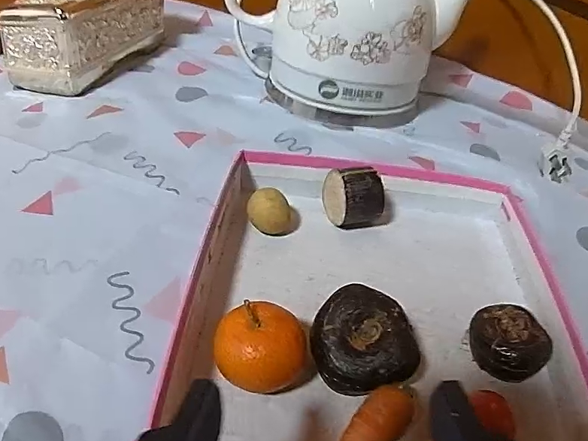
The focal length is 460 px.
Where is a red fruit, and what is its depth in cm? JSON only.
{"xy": [493, 410], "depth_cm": 17.6}
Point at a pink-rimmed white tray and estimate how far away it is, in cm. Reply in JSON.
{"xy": [466, 256], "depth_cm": 28.0}
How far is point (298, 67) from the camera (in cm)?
36.8
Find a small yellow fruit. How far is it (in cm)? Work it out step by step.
Location: (269, 209)
Edges: (251, 193), (290, 232)
Size in pixels = √((290 − 251)² + (232 − 193)²) = 55 px
Actual size ≈ 3.2 cm
Distance from the camera = focal length × actual size ÷ size in pixels = 460 × 3.2 ÷ 55 = 26.8 cm
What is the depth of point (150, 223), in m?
0.265
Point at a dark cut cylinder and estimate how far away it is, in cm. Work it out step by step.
Location: (354, 197)
Edges: (322, 201), (386, 196)
Size in pixels = √((386 − 322)² + (201 − 196)²) = 64 px
Actual size ≈ 4.0 cm
Distance from the camera = focal length × actual size ÷ size in pixels = 460 × 4.0 ÷ 64 = 28.8 cm
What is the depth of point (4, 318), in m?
0.197
